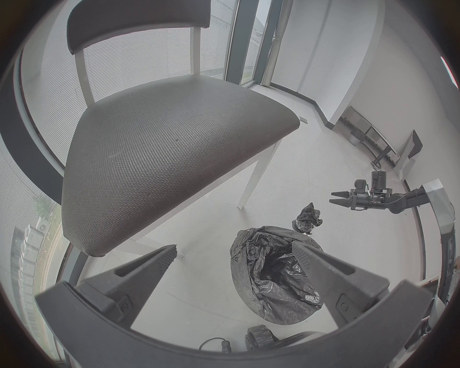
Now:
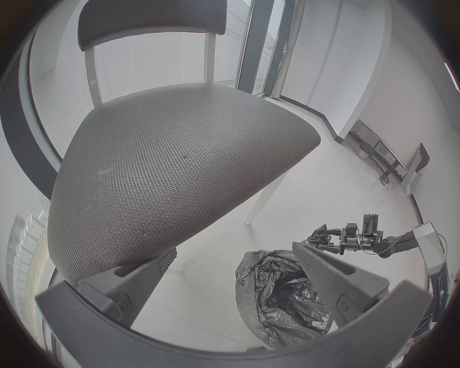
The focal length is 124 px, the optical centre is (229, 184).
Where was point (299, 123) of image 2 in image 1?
[278, 109]
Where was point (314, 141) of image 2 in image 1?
[292, 124]
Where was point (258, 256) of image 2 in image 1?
[248, 232]
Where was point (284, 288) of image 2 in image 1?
[276, 264]
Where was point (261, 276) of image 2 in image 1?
[251, 251]
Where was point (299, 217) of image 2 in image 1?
[290, 200]
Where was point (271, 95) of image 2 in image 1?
[261, 83]
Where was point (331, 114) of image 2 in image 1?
[322, 101]
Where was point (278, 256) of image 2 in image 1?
[267, 232]
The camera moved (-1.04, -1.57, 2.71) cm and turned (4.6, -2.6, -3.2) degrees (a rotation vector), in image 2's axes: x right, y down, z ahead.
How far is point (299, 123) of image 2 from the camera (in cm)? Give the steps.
Same point in image 1: (278, 109)
Lens distortion: too large to triangulate
Depth by eye: about 18.2 cm
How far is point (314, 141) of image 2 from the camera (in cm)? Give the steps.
Same point in image 1: (292, 124)
Lens distortion: too large to triangulate
Depth by eye: about 16.8 cm
